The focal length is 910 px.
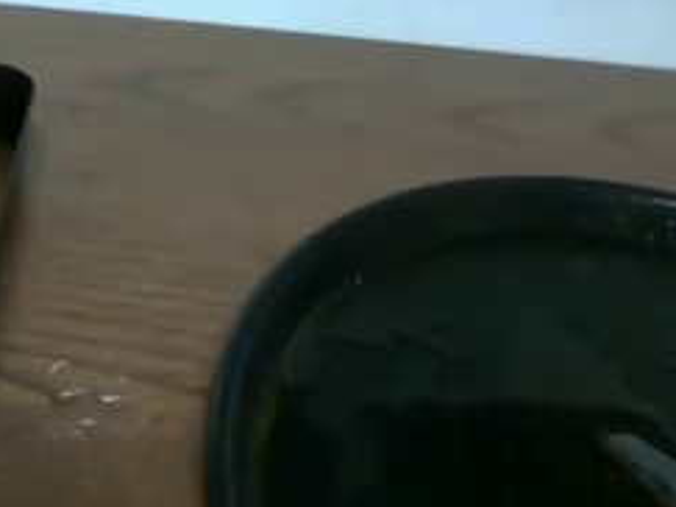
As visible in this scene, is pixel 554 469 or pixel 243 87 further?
pixel 243 87

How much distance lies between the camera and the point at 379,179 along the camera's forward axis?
46.9cm

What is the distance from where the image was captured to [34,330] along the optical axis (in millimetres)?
338

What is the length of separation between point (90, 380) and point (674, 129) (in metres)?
0.408

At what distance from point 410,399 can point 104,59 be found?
0.986 ft

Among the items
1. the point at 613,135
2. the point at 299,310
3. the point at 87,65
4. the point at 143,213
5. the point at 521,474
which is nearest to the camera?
the point at 521,474

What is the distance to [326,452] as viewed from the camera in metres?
0.314

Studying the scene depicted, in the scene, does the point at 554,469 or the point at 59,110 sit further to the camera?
the point at 59,110

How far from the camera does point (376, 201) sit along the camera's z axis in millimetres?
413

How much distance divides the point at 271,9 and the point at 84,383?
1.153 ft

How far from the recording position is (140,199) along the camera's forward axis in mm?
418

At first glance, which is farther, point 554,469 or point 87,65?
point 87,65

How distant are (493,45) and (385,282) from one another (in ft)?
0.985

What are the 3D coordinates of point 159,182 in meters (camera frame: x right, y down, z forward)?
(-0.087, -0.035, 0.432)

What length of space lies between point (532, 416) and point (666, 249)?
0.486 feet

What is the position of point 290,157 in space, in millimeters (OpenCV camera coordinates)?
(-26, -51, 473)

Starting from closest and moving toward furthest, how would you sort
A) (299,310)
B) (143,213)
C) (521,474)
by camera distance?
(521,474)
(299,310)
(143,213)

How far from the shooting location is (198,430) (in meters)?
0.316

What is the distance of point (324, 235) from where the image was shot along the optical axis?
38.7 cm

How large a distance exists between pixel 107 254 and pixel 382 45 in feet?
0.984

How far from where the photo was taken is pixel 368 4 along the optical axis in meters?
0.604

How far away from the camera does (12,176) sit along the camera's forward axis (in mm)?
370

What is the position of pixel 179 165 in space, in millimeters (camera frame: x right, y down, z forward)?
(-81, -44, 449)
